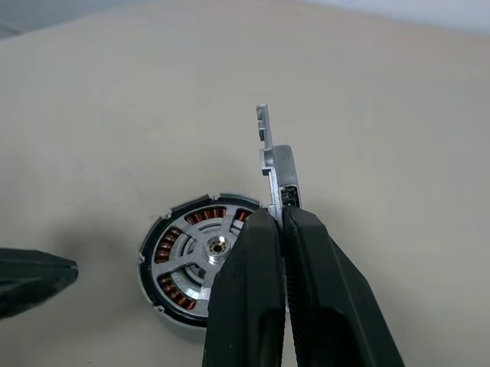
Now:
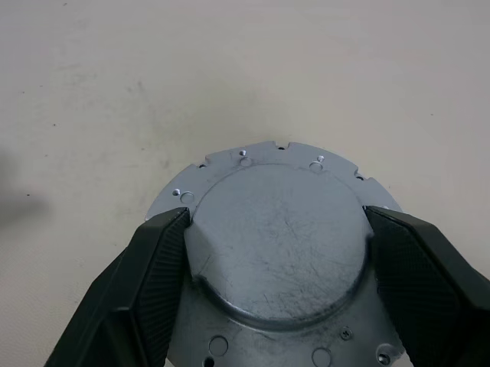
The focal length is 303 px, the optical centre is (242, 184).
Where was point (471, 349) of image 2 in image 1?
on the gripper
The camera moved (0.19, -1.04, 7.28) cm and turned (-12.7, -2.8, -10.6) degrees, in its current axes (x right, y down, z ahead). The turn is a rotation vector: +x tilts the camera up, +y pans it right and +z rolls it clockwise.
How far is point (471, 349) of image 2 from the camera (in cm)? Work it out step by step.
Same point in image 1: it moves with the camera, so can't triangulate
Depth ~ 5.7 cm
